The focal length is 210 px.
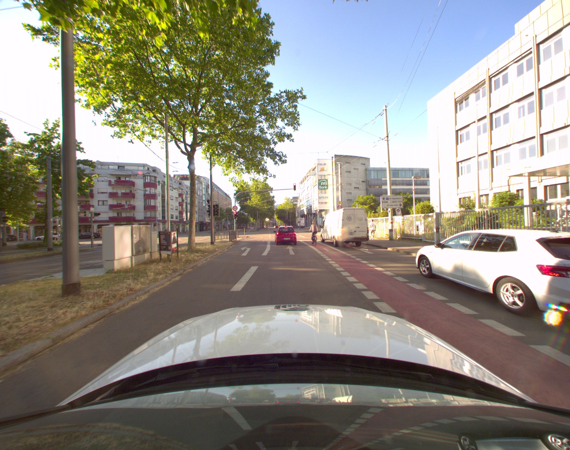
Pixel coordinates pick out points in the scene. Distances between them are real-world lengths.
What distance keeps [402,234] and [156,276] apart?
17.7 meters

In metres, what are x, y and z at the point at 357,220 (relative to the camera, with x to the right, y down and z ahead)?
(4.43, -0.20, 13.85)

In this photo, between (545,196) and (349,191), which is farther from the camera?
(349,191)

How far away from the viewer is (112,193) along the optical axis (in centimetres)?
4815

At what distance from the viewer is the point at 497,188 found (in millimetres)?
25998

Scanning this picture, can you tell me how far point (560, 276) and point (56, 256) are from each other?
2157cm

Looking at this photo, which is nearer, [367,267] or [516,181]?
[367,267]

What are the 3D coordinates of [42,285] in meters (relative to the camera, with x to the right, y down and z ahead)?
(-6.34, 1.57, 5.49)

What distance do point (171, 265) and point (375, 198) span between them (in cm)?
7808

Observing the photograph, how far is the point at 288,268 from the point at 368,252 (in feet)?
19.5

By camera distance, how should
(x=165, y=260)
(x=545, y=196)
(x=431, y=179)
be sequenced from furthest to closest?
(x=431, y=179) → (x=545, y=196) → (x=165, y=260)

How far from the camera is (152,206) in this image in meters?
51.5

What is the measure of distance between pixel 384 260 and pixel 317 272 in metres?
3.71

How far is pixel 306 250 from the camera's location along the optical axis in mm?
12568

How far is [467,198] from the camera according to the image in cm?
3020

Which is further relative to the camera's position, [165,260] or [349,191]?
[349,191]

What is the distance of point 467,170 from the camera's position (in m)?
30.2

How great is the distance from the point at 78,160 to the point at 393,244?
16072 mm

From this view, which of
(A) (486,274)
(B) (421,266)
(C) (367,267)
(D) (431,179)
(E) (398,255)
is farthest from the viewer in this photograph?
(D) (431,179)

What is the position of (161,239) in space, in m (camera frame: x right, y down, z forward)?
(-5.08, 0.63, 8.53)

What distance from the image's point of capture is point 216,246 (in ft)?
46.0

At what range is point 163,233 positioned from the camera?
8361 millimetres

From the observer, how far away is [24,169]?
20.8m
